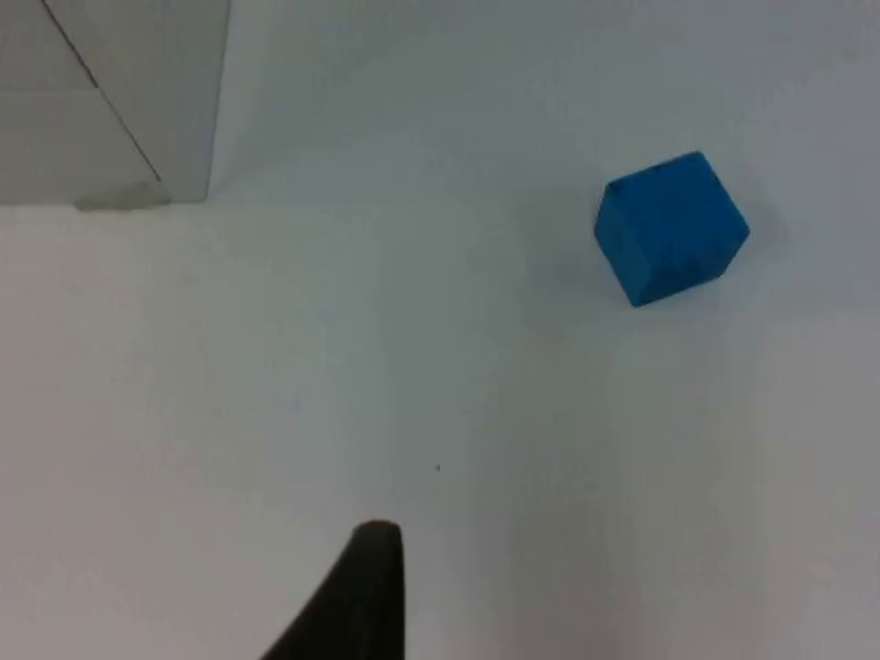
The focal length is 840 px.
<question>Depth estimate for the small blue cube block, please. Report lengths in centimetres.</question>
<answer>Roughly 38.8 centimeters from the viewpoint.</answer>
<question>Does the small blue cube block fit in 5.2 centimeters of space side to side?</question>
<answer>Nope.</answer>
